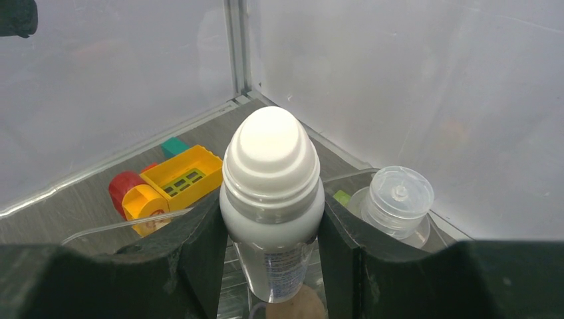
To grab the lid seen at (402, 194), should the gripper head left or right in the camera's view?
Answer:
right
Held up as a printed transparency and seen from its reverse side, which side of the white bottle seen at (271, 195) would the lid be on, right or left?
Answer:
left
